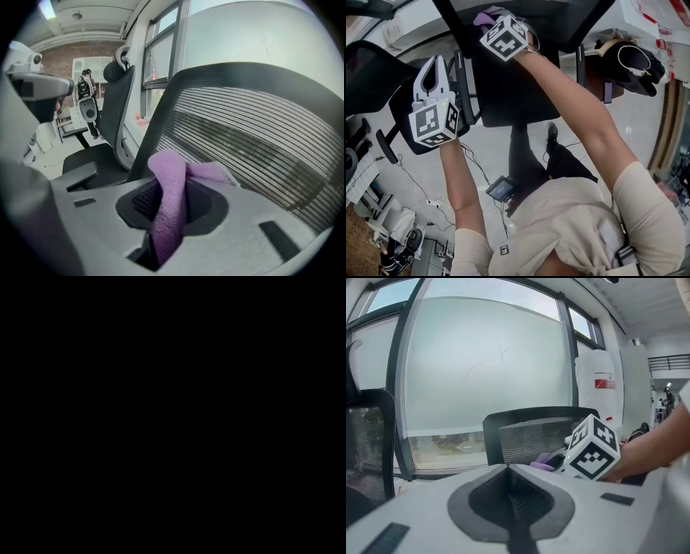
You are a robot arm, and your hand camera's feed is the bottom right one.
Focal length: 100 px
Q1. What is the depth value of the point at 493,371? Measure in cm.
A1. 80.0 centimetres.

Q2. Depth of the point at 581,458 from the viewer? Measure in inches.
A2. 5.6 inches.

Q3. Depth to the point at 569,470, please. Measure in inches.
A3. 6.4 inches.

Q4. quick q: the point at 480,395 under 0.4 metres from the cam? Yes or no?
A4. No.

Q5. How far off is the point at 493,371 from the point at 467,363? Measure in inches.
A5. 8.9 inches.

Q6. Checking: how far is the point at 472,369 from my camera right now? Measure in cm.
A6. 73.1 centimetres.

